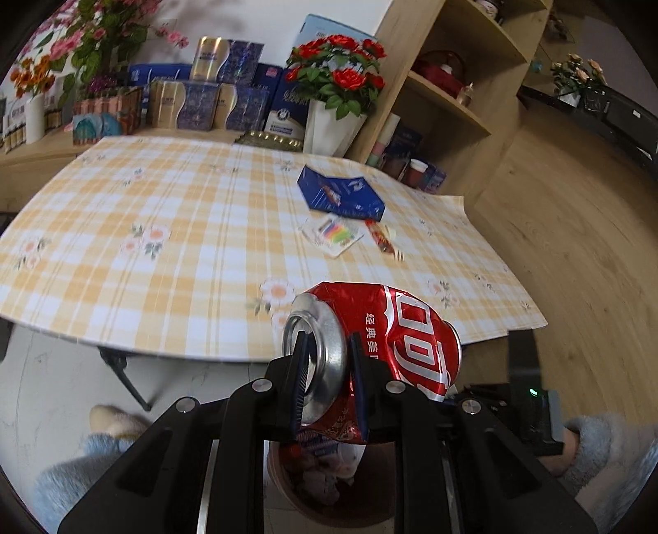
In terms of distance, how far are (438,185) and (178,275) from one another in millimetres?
993

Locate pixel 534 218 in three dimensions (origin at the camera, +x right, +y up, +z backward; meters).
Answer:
(0.713, 0.190, -0.643)

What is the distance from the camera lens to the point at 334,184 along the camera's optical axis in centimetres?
51.9

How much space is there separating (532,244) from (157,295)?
0.977m

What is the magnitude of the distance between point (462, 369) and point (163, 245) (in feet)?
3.462

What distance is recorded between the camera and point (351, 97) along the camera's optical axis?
1.781 feet

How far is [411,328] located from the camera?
13.8 centimetres

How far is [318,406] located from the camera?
104 millimetres

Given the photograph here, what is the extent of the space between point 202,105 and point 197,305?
2.370ft

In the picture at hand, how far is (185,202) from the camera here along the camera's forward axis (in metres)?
0.326

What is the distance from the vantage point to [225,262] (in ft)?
0.906

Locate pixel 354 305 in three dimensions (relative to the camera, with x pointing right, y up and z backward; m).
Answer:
(0.016, -0.019, -0.144)

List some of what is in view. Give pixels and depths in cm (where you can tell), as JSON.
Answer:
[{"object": "brown round trash bin", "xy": [329, 514]}, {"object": "blue packet", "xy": [341, 195], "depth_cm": 49.0}, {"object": "crushed red soda can", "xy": [395, 341], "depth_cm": 13.2}, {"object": "red stick wrapper", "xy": [381, 240], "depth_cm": 43.4}, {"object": "yellow checked table", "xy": [185, 230], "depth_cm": 28.7}]

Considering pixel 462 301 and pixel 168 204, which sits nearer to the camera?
pixel 168 204

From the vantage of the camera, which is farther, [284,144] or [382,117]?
[284,144]

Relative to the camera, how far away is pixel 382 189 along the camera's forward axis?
662 millimetres

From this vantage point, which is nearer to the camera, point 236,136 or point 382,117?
point 382,117

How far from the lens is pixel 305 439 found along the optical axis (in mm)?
409
